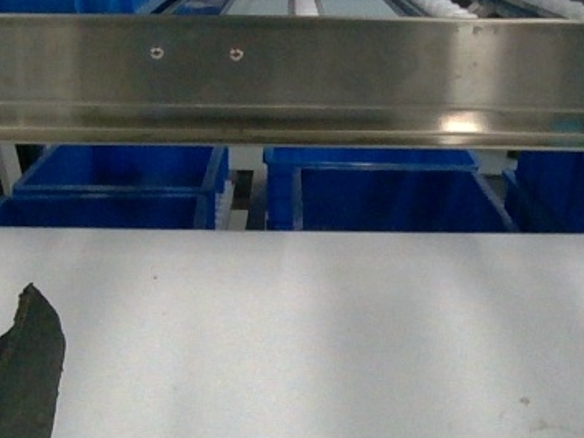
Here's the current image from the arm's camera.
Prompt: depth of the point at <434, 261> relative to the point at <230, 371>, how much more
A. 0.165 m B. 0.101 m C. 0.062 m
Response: B

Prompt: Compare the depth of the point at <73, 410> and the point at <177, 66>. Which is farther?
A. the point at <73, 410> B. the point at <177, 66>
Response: B

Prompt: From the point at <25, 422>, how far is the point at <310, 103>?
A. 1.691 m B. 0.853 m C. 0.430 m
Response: C

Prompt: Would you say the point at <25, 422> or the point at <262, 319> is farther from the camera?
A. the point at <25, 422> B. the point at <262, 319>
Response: B

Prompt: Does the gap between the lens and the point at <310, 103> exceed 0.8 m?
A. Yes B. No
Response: B

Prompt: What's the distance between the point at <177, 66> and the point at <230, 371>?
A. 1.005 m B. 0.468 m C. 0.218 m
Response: C

